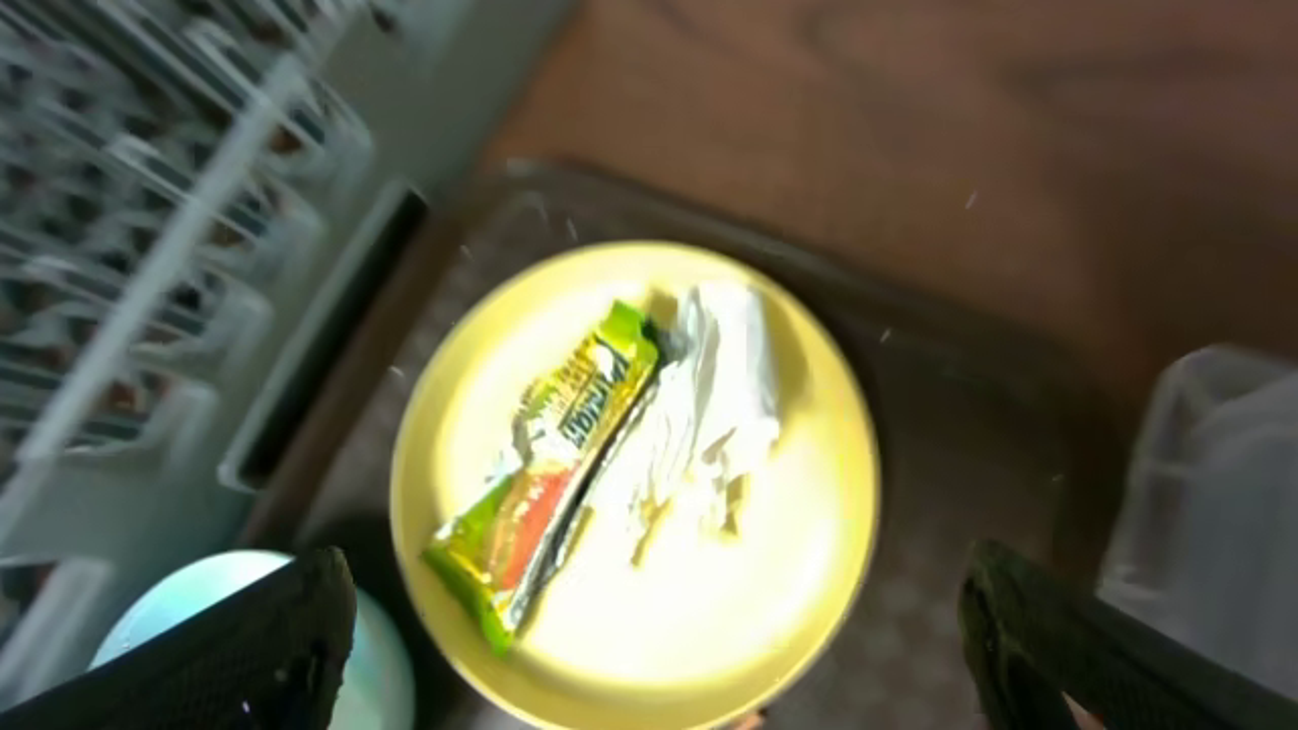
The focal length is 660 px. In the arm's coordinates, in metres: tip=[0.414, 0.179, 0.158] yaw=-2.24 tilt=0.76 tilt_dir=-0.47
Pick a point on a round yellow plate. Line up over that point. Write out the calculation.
Round yellow plate: pixel (670, 607)
Going straight down, the gripper lands at: (721, 587)
Gap right in the picture ≈ -0.019 m
Gap up in the picture ≈ -0.008 m
Picture right, in the arm's axes = (cos(yaw), sin(yaw)) = (cos(-2.24), sin(-2.24)) = (-0.620, -0.784)
Picture up, in the arm's axes = (-sin(yaw), cos(yaw)) = (0.784, -0.620)
Move = gap right × picture right + gap up × picture up = -0.019 × (-0.620, -0.784) + (-0.008) × (0.784, -0.620) = (0.006, 0.020) m
Target = tip + move = (0.414, 0.179) + (0.006, 0.020) = (0.420, 0.199) m
Length of the move = √(0.006² + 0.020²) = 0.021 m
Lined up before moving (within 0.02 m)? 0.021 ≥ 0.02, so no
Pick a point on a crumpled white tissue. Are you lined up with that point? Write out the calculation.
Crumpled white tissue: pixel (708, 406)
Going straight down, the gripper lands at: (721, 587)
Gap right in the picture ≈ -0.001 m
Gap up in the picture ≈ 0.062 m
Picture right, in the arm's axes = (cos(yaw), sin(yaw)) = (cos(-2.24), sin(-2.24)) = (-0.620, -0.784)
Picture up, in the arm's axes = (-sin(yaw), cos(yaw)) = (0.784, -0.620)
Move = gap right × picture right + gap up × picture up = -0.001 × (-0.620, -0.784) + 0.062 × (0.784, -0.620) = (0.049, -0.038) m
Target = tip + move = (0.414, 0.179) + (0.049, -0.038) = (0.463, 0.141) m
Length of the move = √(0.049² + (-0.038)²) = 0.062 m
Lined up (within 0.02 m)? 0.062 ≥ 0.02, so no
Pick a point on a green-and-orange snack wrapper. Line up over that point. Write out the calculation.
Green-and-orange snack wrapper: pixel (548, 457)
Going straight down, the gripper lands at: (721, 587)
Gap right in the picture ≈ -0.064 m
Gap up in the picture ≈ 0.047 m
Picture right, in the arm's axes = (cos(yaw), sin(yaw)) = (cos(-2.24), sin(-2.24)) = (-0.620, -0.784)
Picture up, in the arm's axes = (-sin(yaw), cos(yaw)) = (0.784, -0.620)
Move = gap right × picture right + gap up × picture up = -0.064 × (-0.620, -0.784) + 0.047 × (0.784, -0.620) = (0.077, 0.021) m
Target = tip + move = (0.414, 0.179) + (0.077, 0.021) = (0.491, 0.200) m
Length of the move = √(0.077² + 0.021²) = 0.080 m
Lined up before moving (within 0.02 m)? 0.080 ≥ 0.02, so no
